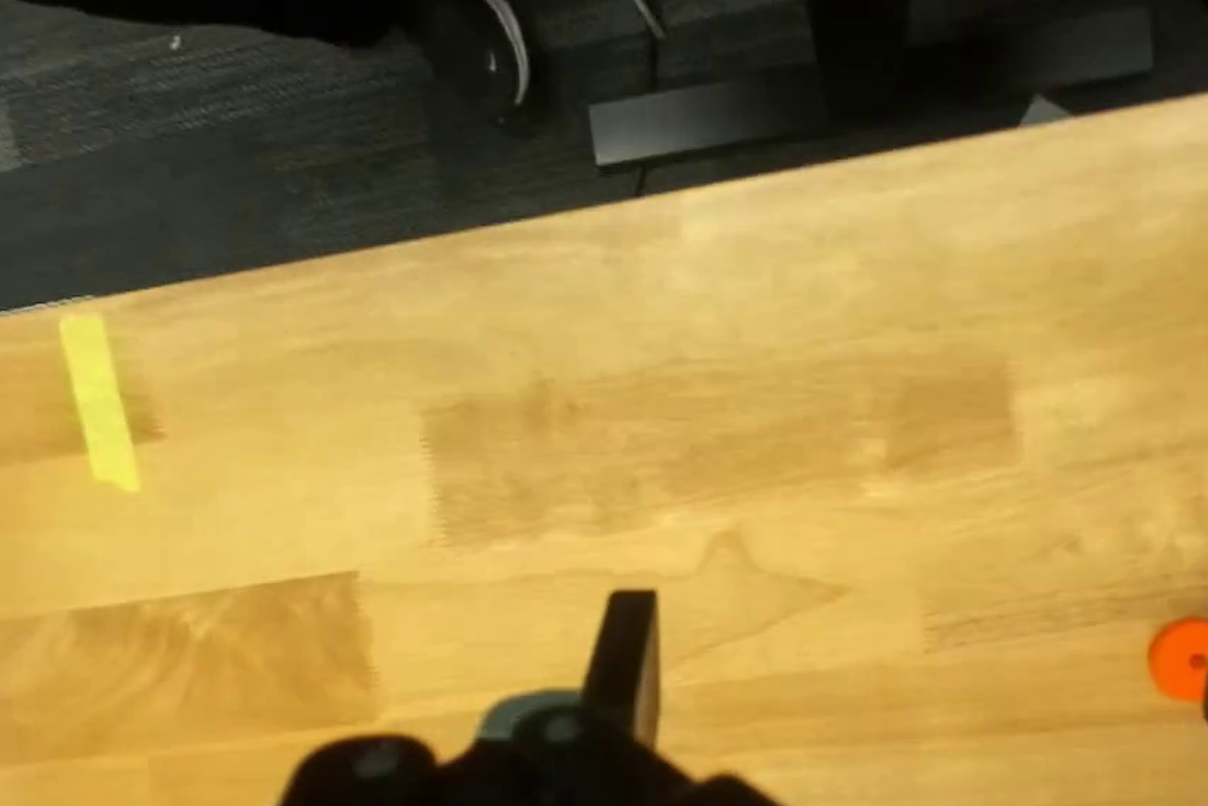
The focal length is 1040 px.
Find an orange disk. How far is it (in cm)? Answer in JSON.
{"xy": [1183, 640], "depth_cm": 44.7}
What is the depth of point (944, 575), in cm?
46.5
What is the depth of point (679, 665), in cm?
48.8
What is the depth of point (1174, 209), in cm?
43.0
